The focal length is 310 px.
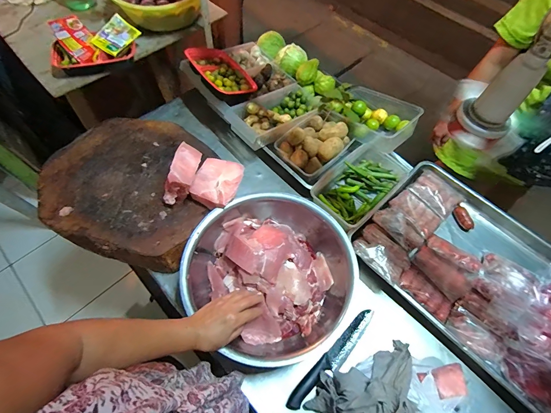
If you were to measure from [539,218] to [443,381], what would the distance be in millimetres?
1963

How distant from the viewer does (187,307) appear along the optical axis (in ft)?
2.031

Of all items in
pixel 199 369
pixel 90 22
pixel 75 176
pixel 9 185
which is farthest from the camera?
pixel 9 185

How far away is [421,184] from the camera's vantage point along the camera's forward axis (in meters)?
0.877

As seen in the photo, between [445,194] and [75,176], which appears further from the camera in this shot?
[445,194]

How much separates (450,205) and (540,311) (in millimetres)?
312

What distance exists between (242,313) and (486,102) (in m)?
0.534

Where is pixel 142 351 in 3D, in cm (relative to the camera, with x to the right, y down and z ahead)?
(-20.0, 21.8, 46.4)

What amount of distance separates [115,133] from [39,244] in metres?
0.933

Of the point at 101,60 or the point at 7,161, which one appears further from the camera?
the point at 7,161

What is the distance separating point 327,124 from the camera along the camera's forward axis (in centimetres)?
92.1

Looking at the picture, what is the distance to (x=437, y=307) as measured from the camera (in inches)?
28.12

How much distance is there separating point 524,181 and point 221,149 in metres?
0.951

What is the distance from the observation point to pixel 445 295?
0.726 meters

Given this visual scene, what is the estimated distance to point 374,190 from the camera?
880mm

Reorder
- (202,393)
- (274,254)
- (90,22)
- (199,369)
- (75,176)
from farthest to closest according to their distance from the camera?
(90,22) > (75,176) > (274,254) > (199,369) > (202,393)

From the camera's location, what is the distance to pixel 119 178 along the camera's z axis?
769 mm

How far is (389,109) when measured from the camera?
1044 millimetres

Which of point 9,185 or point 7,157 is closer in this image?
point 7,157

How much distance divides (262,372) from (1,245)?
4.559 ft

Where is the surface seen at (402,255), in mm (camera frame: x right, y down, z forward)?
(307, 120, 750)

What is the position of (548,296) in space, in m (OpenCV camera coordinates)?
(0.632, 0.209, 0.716)

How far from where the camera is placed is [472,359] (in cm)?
66.2
